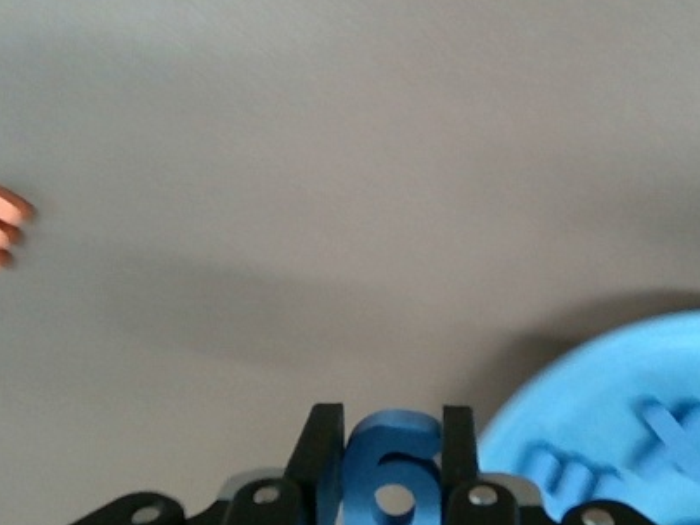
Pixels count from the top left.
Q1. What depth does the camera see the blue letter at 392,482 at?
A1. 6.1 inches

Q2. Estimate the distance between the camera and point 584,146.
A2. 9.3 inches

Q3. How far is point 473,309 from me, looking through this camera?
A3. 10.3 inches

